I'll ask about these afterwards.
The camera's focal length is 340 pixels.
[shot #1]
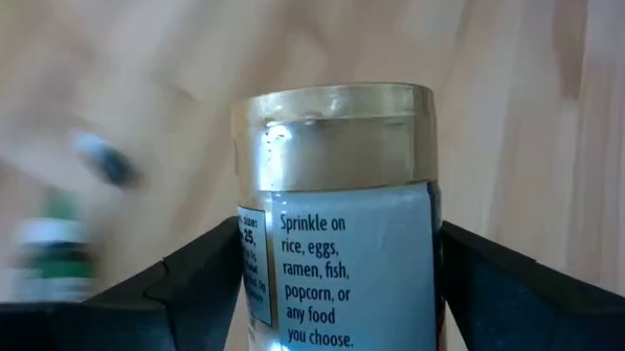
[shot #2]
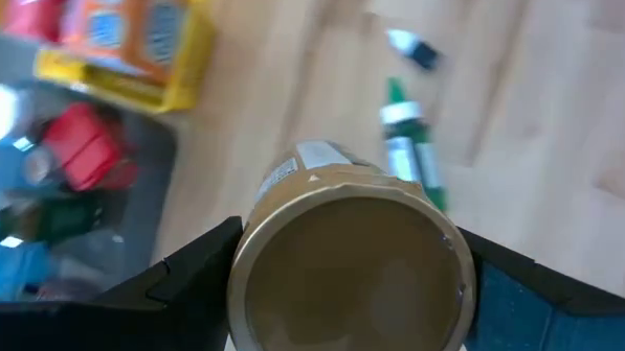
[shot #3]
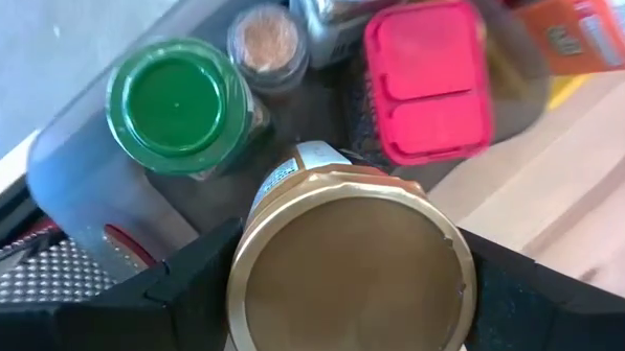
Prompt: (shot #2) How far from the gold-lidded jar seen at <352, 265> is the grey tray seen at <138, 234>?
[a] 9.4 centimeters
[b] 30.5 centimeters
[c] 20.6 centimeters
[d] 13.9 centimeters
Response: [b]

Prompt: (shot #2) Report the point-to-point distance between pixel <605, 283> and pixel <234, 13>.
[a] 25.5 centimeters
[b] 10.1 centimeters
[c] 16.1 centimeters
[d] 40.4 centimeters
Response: [d]

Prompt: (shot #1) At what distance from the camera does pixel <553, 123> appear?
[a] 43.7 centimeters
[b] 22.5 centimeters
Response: [b]

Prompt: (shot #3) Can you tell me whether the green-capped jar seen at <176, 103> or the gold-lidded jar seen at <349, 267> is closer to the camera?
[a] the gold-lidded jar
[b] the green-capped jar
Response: [a]

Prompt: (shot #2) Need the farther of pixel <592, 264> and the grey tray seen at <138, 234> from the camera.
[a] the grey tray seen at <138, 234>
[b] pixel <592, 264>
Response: [a]

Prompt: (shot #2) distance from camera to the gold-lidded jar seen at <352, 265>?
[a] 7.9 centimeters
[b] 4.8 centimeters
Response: [a]

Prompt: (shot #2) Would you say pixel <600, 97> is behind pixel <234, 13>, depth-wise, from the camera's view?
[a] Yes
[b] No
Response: [b]

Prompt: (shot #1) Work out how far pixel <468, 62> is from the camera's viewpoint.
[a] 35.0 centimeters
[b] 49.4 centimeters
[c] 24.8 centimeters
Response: [c]

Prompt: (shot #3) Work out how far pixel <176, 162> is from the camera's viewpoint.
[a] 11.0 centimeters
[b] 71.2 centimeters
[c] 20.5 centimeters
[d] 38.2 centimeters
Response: [a]

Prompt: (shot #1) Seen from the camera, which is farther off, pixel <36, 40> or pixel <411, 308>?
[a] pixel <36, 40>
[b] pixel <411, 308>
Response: [a]

